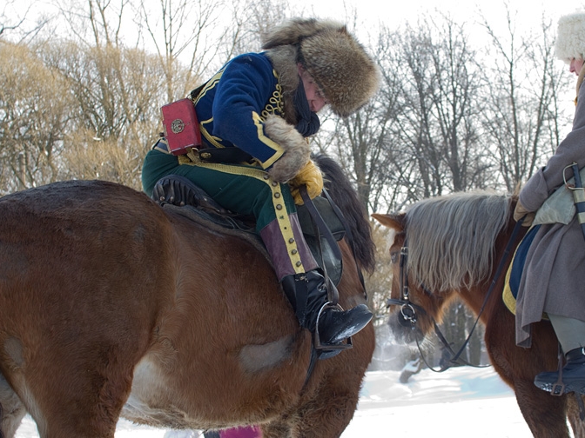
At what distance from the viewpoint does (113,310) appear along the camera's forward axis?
2.25 metres

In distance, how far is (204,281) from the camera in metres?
2.57

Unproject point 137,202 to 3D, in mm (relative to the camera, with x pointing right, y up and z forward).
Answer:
(-600, 66, 2504)

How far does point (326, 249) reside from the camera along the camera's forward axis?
3.27 m

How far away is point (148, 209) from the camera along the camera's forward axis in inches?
98.3

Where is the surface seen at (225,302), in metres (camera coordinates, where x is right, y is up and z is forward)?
(-0.27, -0.35, 2.64)

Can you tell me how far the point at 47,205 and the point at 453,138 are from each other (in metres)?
23.6

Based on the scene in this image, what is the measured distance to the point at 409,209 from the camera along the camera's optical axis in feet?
14.5

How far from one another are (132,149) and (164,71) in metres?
3.07

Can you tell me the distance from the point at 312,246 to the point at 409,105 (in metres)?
22.6

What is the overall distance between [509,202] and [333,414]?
174 centimetres

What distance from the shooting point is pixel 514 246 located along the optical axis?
380 centimetres

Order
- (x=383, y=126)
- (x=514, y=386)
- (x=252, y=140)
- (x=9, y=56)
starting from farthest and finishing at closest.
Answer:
(x=383, y=126), (x=9, y=56), (x=514, y=386), (x=252, y=140)

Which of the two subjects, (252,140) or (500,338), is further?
(500,338)

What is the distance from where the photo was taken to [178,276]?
248 centimetres

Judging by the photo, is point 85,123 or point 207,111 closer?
point 207,111

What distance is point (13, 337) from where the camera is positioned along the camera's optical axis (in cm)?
215

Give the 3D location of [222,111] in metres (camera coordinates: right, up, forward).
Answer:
(-0.31, 0.48, 2.84)

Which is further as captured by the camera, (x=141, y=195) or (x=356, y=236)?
(x=356, y=236)

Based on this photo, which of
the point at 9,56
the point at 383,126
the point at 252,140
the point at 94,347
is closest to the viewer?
the point at 94,347

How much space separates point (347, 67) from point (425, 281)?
165cm

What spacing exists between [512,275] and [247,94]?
1814mm

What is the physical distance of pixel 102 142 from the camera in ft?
55.2
